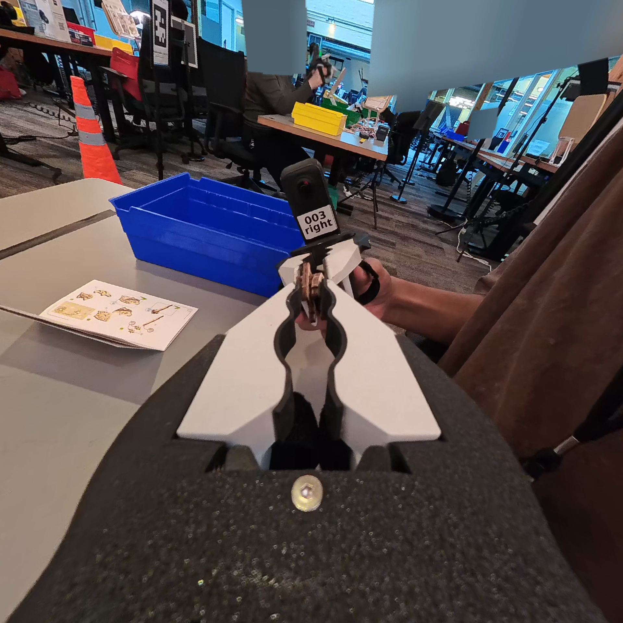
1. Relative to the camera, is the surface at column 208, row 441 farther off than the surface at column 617, row 77?
A: No
B: Yes
A
2. Relative to the camera, is the surface at column 49, row 198 farther off than the surface at column 523, row 196?
A: No
B: Yes
A
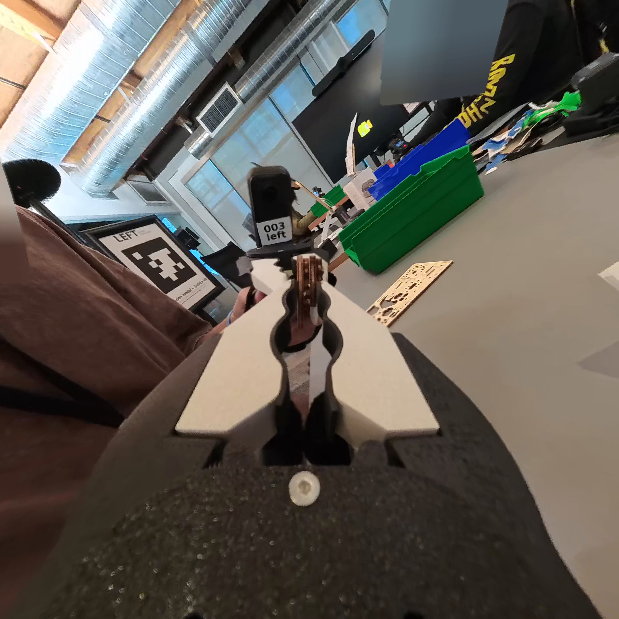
3. Relative to the camera, is the surface at column 518, row 14 farther off than the surface at column 344, row 157?
A: No
B: Yes
A
4. Relative to the camera, is the surface at column 537, row 21 farther off than the surface at column 87, row 225?
A: Yes
B: No
B
